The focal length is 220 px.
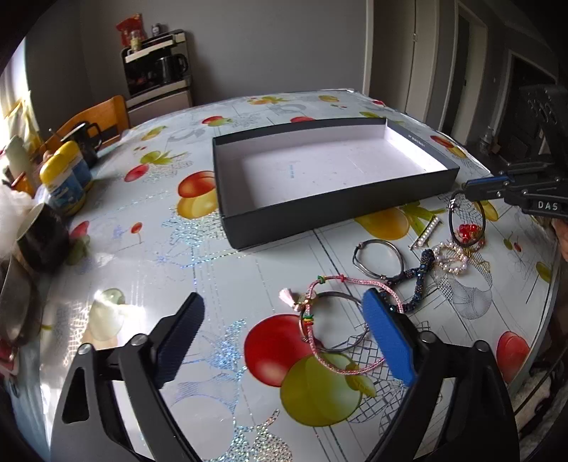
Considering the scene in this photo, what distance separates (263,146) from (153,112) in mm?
943

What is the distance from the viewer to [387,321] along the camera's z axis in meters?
0.080

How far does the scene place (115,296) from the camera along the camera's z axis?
15.6 centimetres

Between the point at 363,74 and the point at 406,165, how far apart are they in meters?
1.626

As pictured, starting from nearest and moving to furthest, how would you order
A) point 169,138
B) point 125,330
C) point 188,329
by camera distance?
point 188,329 < point 125,330 < point 169,138

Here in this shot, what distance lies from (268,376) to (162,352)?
0.083m

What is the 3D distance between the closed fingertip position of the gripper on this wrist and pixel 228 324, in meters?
0.053

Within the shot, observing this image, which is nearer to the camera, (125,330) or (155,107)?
(125,330)

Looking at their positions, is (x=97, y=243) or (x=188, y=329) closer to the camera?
(x=188, y=329)

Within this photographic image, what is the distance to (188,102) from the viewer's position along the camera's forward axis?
0.866 metres

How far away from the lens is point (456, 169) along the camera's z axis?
0.208 metres

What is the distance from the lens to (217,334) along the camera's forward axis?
0.460 ft

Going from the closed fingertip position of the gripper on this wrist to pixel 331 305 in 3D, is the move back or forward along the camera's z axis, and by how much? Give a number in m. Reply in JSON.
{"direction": "forward", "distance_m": 0.023}

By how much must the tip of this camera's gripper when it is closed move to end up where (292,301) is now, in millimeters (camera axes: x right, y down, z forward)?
(6, 12, 19)

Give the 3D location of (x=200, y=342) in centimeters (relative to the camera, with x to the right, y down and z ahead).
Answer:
(-6.1, 7.7, 13.5)

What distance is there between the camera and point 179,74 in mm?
886

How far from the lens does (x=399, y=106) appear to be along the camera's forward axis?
192.0cm

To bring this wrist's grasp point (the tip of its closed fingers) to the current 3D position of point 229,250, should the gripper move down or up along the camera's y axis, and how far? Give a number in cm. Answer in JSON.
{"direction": "up", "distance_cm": 2.1}

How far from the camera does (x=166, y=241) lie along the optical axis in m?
0.201

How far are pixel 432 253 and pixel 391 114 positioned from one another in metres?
0.471

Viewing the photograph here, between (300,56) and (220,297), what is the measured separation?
5.211ft

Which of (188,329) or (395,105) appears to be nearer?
(188,329)

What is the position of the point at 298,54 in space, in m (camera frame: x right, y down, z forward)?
(0.095, -1.213, 1.104)

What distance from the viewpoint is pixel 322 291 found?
0.529 ft

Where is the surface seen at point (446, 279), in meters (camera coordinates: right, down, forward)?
(0.147, 0.041, 0.157)

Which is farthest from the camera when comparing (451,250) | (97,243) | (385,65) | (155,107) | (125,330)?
(385,65)

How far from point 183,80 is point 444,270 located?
3.886 feet
